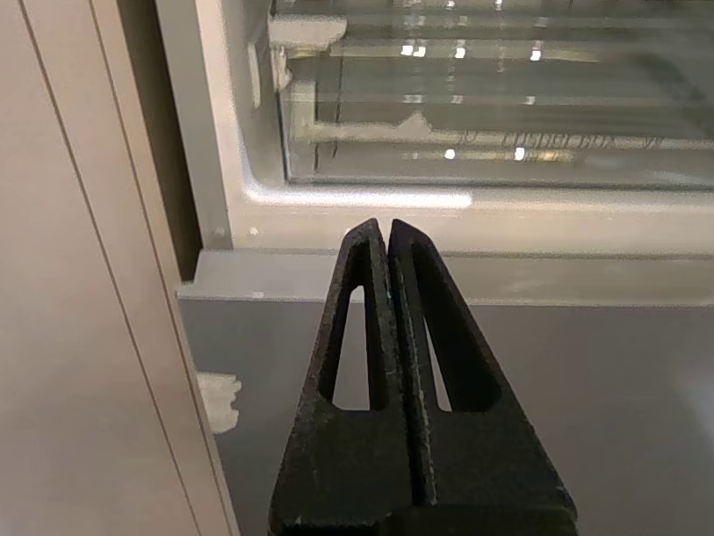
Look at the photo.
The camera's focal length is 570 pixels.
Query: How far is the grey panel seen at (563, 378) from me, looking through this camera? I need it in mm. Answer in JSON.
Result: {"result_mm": 501}
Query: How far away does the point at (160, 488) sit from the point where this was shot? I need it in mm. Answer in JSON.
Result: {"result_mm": 821}
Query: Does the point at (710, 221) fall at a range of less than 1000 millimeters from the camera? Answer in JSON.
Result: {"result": true}
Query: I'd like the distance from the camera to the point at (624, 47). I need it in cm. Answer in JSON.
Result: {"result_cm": 41.3}
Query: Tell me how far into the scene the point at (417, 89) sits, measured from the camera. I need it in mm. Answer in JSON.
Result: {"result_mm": 432}
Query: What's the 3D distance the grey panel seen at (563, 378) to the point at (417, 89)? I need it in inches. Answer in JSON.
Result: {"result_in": 10.8}
